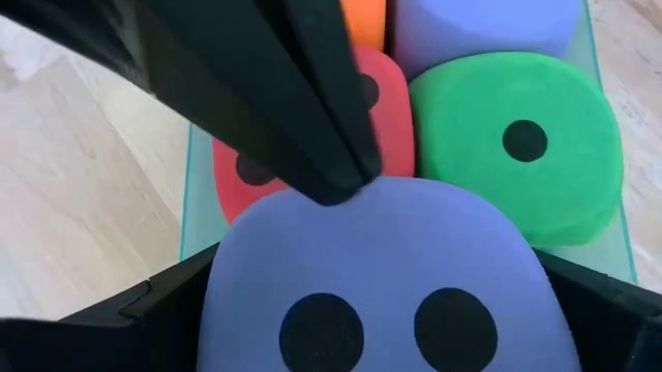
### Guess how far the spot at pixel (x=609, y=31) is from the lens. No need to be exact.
Roughly 0.22m.

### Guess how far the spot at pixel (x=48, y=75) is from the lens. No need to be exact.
Roughly 0.22m.

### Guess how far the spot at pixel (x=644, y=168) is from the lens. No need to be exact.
Roughly 0.20m.

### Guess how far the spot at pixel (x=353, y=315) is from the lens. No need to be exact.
Roughly 0.07m.

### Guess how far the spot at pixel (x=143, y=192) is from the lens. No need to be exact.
Roughly 0.20m.

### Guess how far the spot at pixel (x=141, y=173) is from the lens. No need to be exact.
Roughly 0.21m.

